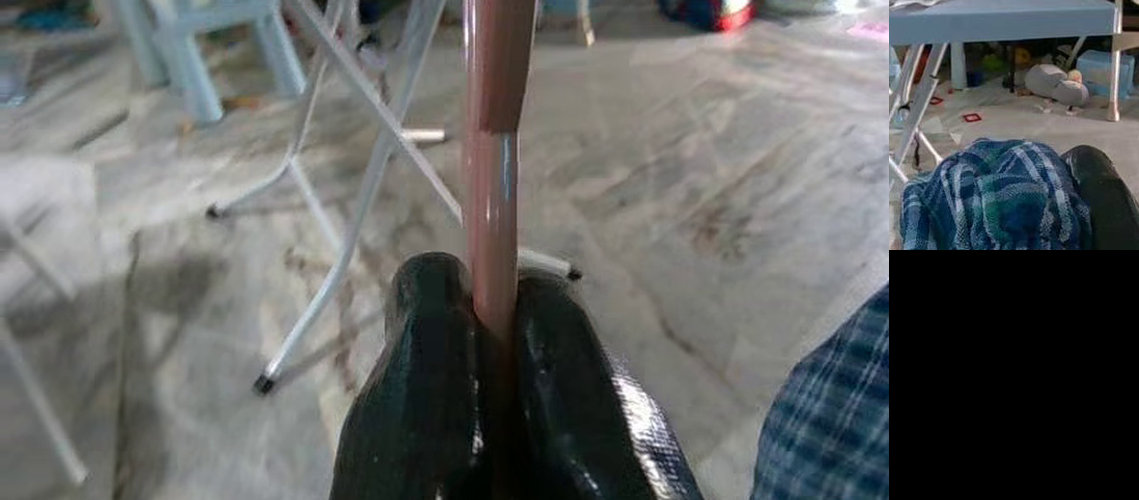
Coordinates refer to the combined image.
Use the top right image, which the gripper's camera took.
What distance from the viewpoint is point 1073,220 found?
6.8 centimetres

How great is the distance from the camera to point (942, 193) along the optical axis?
3.36 inches

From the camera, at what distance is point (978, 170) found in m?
0.08

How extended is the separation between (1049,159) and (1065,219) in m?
0.01

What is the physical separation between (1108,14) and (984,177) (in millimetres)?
655

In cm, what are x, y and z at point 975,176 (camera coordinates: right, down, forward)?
(-0.7, 1.0, 8.1)

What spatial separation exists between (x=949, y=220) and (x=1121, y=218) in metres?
0.03

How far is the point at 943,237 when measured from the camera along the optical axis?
8.5 cm

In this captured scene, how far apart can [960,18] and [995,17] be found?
0.05 meters

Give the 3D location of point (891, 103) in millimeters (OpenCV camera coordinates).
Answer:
(-327, -57, 1138)

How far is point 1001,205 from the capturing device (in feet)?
0.23

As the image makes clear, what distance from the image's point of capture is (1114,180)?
0.08 metres

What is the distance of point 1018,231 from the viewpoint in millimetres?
66

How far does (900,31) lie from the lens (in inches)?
24.11

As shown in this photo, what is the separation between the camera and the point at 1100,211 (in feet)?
0.24

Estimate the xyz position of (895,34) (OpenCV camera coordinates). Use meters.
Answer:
(-0.168, -0.127, 0.611)
